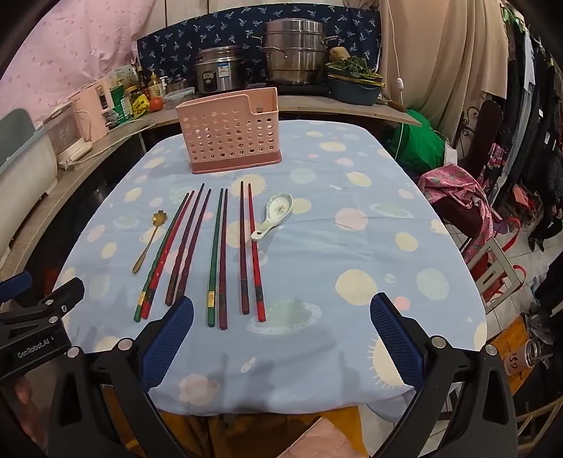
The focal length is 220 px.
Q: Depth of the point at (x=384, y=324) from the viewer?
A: ~93 millimeters
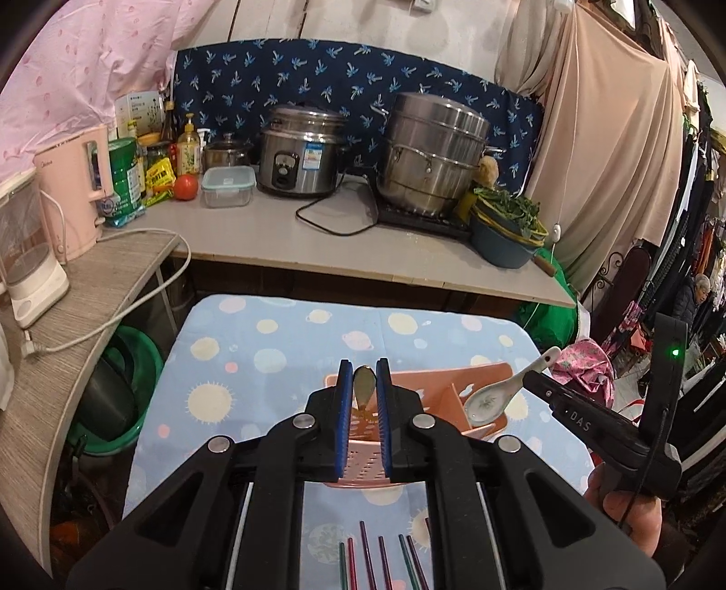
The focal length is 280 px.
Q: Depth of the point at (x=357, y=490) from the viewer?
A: ~258 millimeters
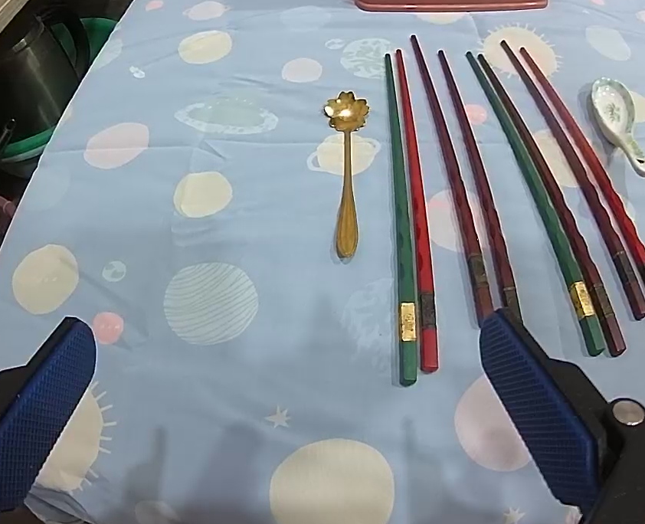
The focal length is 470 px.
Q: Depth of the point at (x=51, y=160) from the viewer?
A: ~291 millimeters
